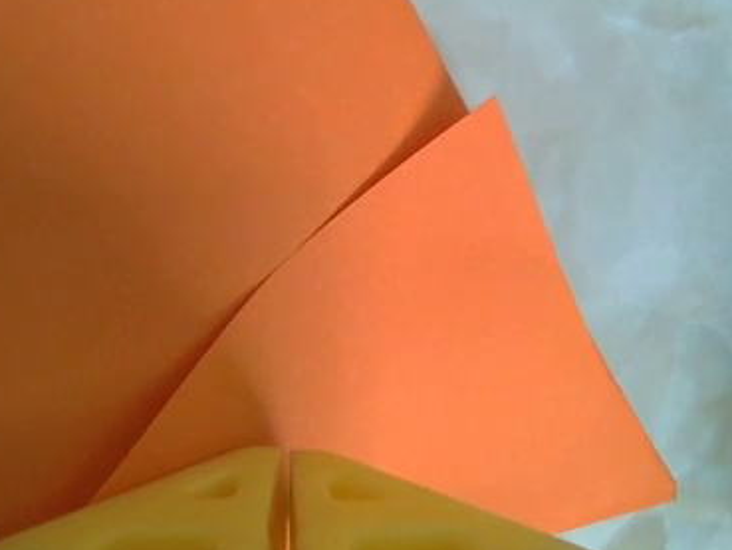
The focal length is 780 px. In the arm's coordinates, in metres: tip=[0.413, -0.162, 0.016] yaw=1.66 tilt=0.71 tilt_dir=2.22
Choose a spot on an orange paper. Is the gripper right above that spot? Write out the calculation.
Orange paper: at (419, 344)
Spot straight below the gripper: (272, 479)
Offset right in the image ≈ 0.022 m
Offset up in the image ≈ 0.014 m
Image right, in the arm's axes = (cos(yaw), sin(yaw)) = (cos(1.66), sin(1.66)) = (-0.089, 0.996)
Image up, in the arm's axes = (-sin(yaw), cos(yaw)) = (-0.996, -0.089)
Move = offset right × image right + offset up × image up = 0.022 × (-0.089, 0.996) + 0.014 × (-0.996, -0.089) = (-0.016, 0.021) m
Target = tip + move = (0.413, -0.162) + (-0.016, 0.021) = (0.397, -0.141) m
Length of the move = √((-0.016)² + 0.021²) = 0.026 m
Lined up (within 0.02 m)? 0.026 ≥ 0.02, so no
